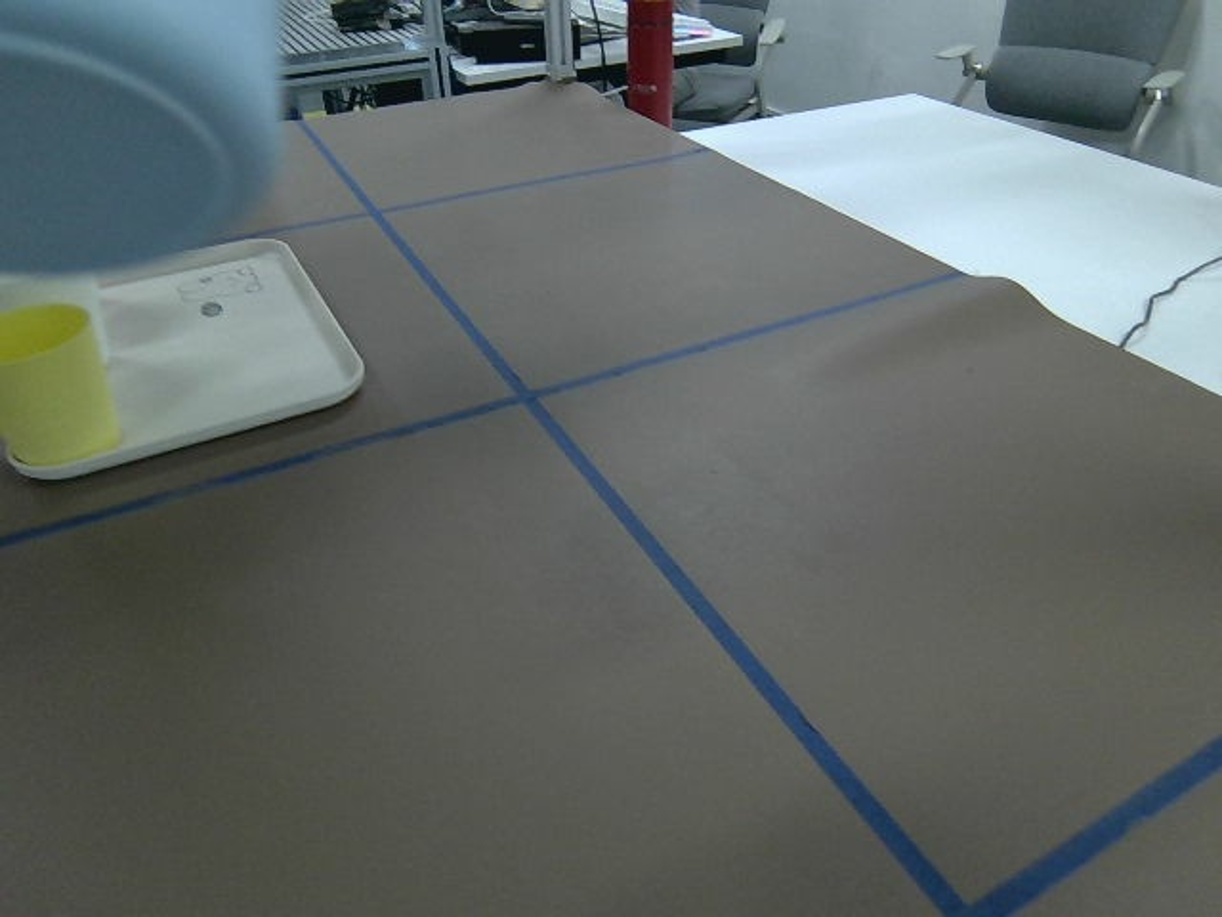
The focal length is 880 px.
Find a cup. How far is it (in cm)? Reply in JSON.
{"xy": [58, 405], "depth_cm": 51.8}
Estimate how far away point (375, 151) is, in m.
1.072
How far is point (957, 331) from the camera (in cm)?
66.3
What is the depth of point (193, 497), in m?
0.521
